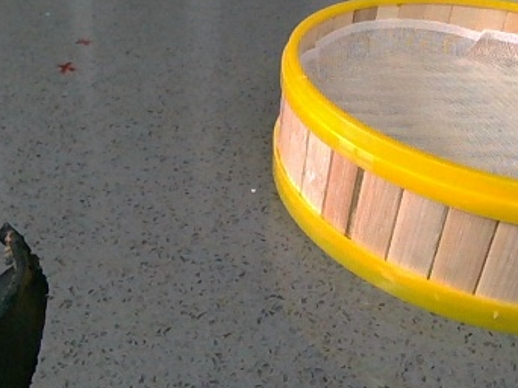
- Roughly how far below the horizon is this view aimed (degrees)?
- 36 degrees
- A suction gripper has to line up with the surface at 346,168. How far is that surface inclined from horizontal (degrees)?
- 88 degrees
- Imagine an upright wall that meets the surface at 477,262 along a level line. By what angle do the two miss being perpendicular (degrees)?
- 90 degrees
